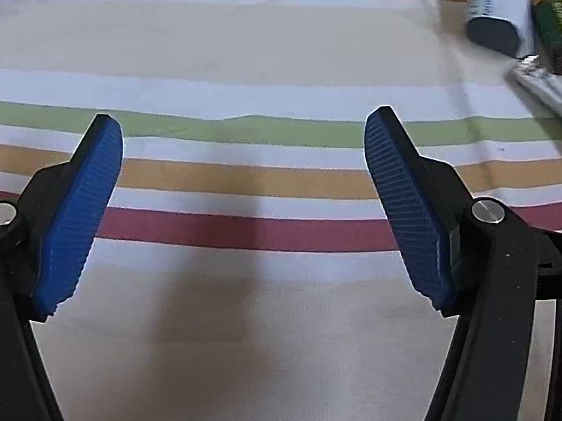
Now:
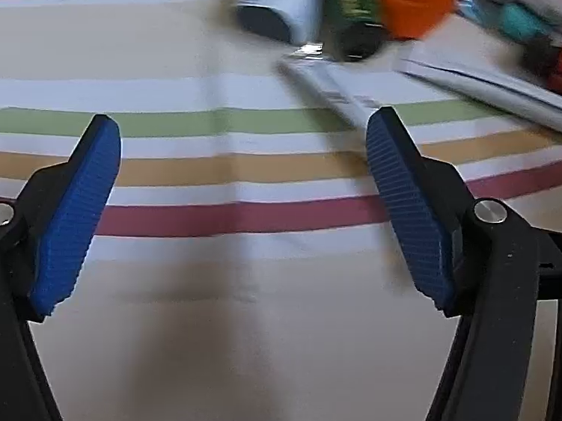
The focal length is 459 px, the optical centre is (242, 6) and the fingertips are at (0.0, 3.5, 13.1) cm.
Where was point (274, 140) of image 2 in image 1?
[523, 148]
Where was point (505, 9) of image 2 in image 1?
out of view
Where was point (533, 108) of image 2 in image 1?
out of view
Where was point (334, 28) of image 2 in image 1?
[549, 43]
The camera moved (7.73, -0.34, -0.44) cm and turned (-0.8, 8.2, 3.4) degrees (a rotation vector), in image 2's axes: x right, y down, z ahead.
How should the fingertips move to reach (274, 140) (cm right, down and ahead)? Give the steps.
Same point in image 1: (523, 148)
Lens distortion: too large to triangulate
Estimated depth ≈ 17.0 cm
Right of the camera = (x - centre x) * depth / focal length = (274 - 242) * 17.0 / 459 = 1.2 cm
Down from the camera = (y - centre y) * depth / focal length = (140 - 6) * 17.0 / 459 = 5.0 cm
Offset = (right, down, depth) - fingertips = (1.2, 5.0, 17.0) - (0.0, 3.5, 13.1) = (1.2, 1.5, 3.9) cm
Between the fingers? no
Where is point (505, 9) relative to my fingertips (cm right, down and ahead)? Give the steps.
Same point in image 1: out of view, so can't triangulate
Estimated depth ≈ 22.0 cm
Right of the camera ≈ 14.2 cm
Down from the camera ≈ 0.2 cm
Offset = (right, down, depth) - fingertips = (14.2, 0.2, 22.0) - (0.0, 3.5, 13.1) = (14.2, -3.3, 8.9) cm
Between the fingers? no
